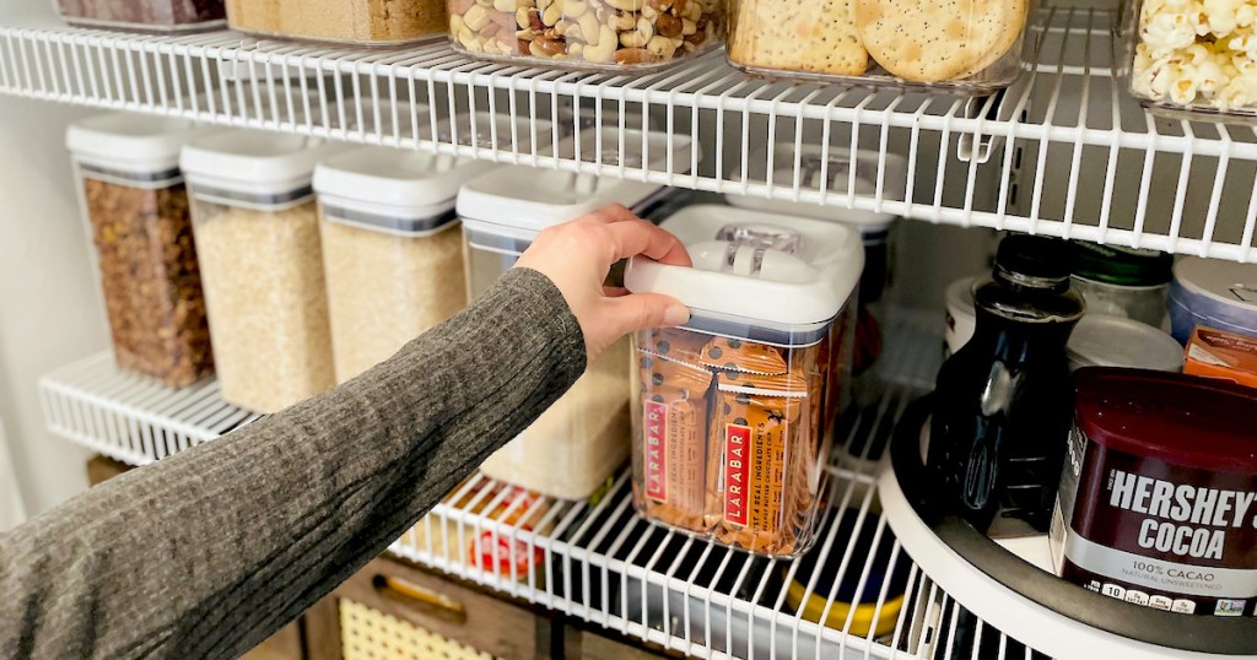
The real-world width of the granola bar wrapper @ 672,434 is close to 46 mm.
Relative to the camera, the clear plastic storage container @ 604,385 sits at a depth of 987 mm.
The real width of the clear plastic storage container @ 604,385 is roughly 105 mm.
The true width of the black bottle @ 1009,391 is 78 mm.
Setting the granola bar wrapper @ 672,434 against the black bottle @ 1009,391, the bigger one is the black bottle.
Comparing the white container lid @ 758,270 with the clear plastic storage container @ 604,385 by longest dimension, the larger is the clear plastic storage container.
